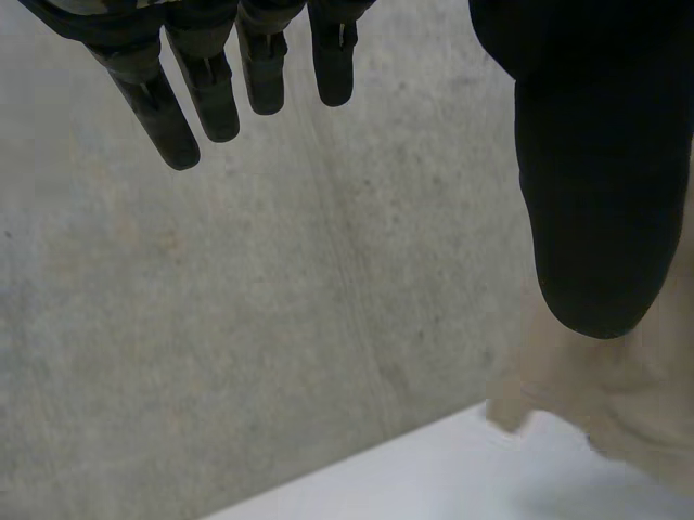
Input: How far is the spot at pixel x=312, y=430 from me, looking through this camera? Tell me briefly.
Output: The spot at pixel x=312, y=430 appears at a camera distance of 26.6 in.
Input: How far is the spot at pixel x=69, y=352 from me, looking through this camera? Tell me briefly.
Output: The spot at pixel x=69, y=352 appears at a camera distance of 23.3 in.
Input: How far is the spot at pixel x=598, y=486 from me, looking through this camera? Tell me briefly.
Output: The spot at pixel x=598, y=486 appears at a camera distance of 21.3 in.
